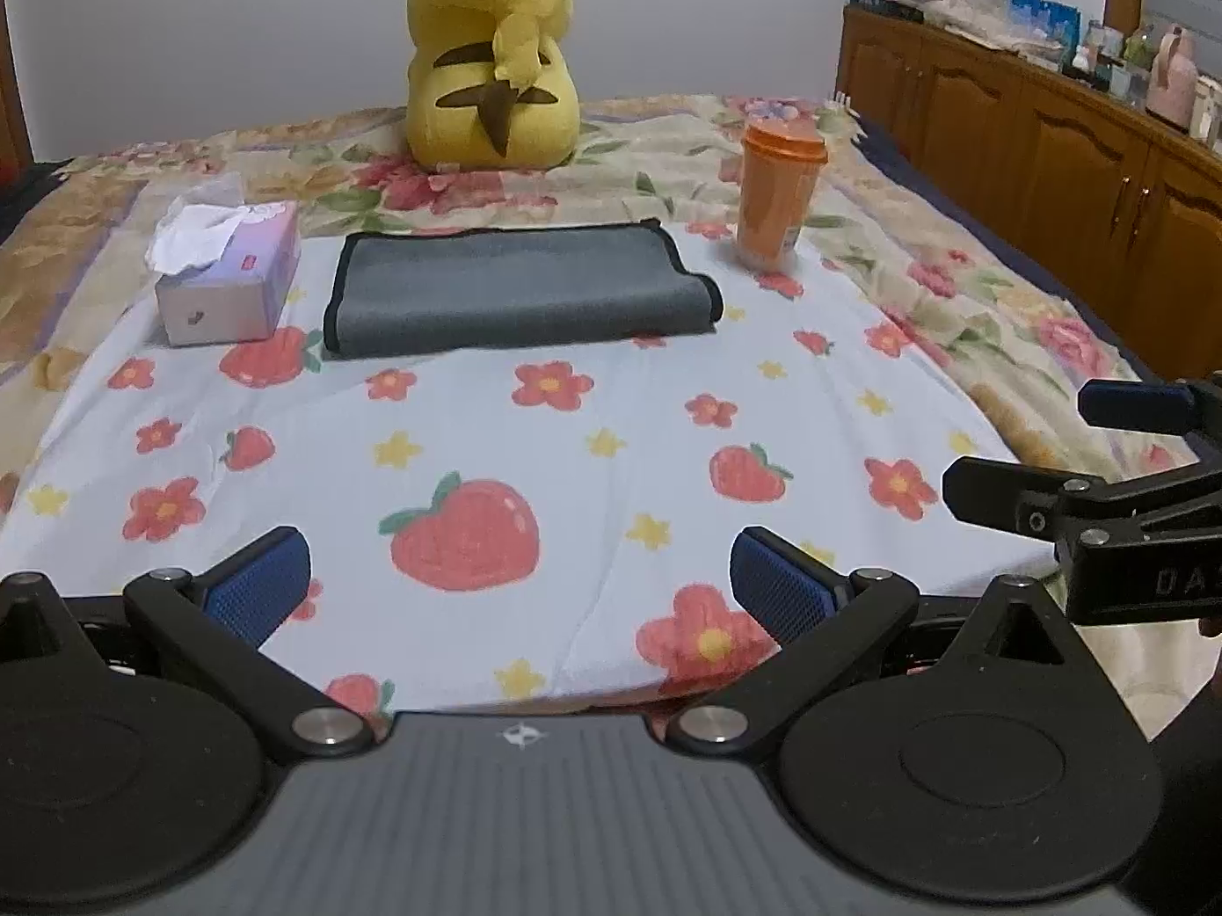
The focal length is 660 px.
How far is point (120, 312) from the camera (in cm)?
52.8
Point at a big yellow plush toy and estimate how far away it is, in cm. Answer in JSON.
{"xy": [491, 96], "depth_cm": 73.2}
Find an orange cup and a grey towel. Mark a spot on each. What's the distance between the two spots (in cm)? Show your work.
Orange cup: pixel (784, 156), depth ≈ 51.2 cm
Grey towel: pixel (585, 283), depth ≈ 51.9 cm
Difference across the image ≈ 21.2 cm
Depth difference = 51.9 - 51.2 = 0.7 cm
Distance = sqrt(difference across the image^2 + depth difference^2) = sqrt(21.2^2 + 0.7^2) = 21.2 cm
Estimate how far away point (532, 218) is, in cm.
70.4
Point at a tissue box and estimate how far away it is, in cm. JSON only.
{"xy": [233, 299], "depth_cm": 44.7}
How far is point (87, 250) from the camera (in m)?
0.612
